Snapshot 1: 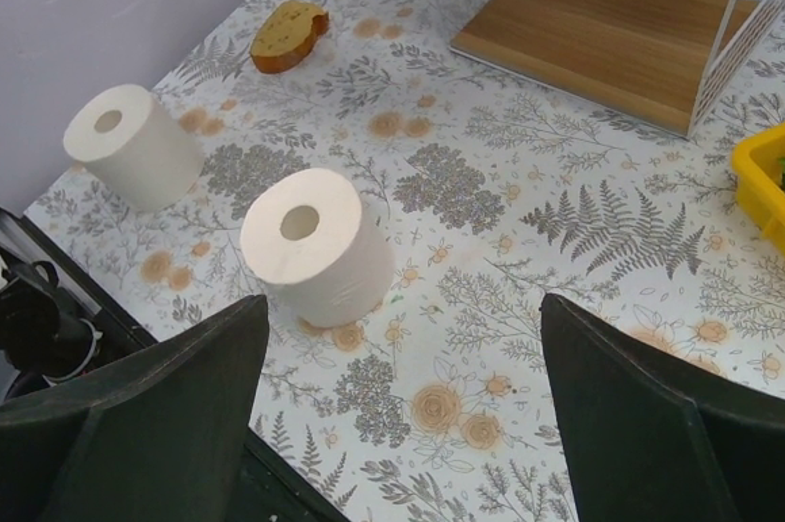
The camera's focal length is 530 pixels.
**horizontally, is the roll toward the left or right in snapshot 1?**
left

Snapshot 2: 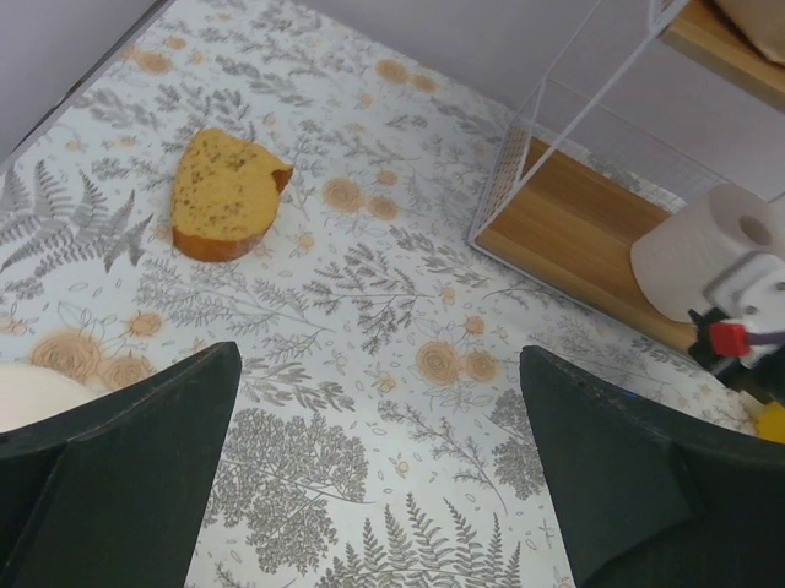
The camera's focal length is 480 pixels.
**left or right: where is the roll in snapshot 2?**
right

